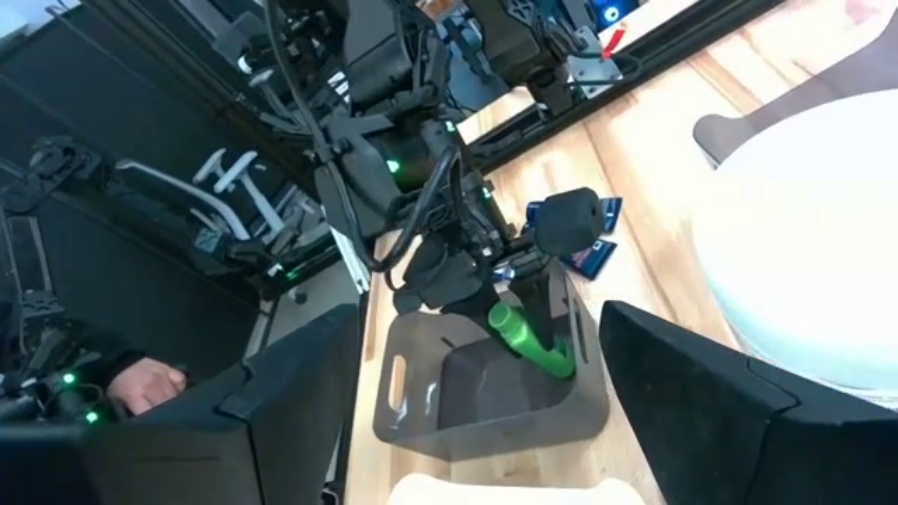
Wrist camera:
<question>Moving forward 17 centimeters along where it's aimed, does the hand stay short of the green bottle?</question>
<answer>yes</answer>
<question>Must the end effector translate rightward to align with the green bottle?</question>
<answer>yes</answer>
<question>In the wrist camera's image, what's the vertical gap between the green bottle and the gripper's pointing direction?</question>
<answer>down by 16.4 centimeters</answer>
